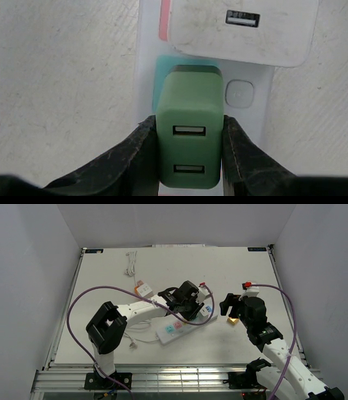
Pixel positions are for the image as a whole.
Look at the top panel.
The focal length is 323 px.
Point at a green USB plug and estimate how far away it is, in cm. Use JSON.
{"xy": [188, 114], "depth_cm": 12.1}
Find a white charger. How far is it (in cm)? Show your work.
Pixel: (242, 18)
Opposite edges: (170, 7), (314, 28)
Size in pixels = sqrt((314 - 170)^2 + (28 - 7)^2) = 146 px
Physical size ≈ 5.3 cm
Depth = focal length * physical size / size in pixels = 323 * 5.3 / 146 = 11.7 cm
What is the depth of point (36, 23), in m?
0.20
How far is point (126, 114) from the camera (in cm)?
21.1
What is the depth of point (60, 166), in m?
0.22
